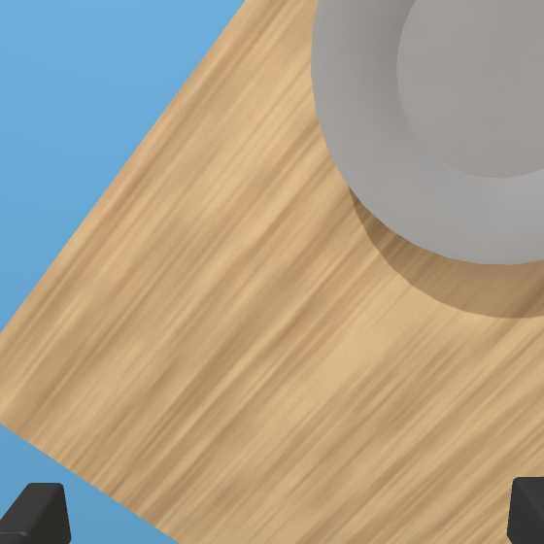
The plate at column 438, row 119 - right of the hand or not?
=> yep
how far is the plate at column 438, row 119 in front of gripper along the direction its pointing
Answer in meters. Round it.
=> 0.11 meters
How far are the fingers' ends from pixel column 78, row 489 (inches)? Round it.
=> 7 inches
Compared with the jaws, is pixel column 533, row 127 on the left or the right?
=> right
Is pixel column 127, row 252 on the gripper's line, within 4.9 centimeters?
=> nope
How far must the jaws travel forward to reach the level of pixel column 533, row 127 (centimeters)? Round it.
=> 11 centimeters
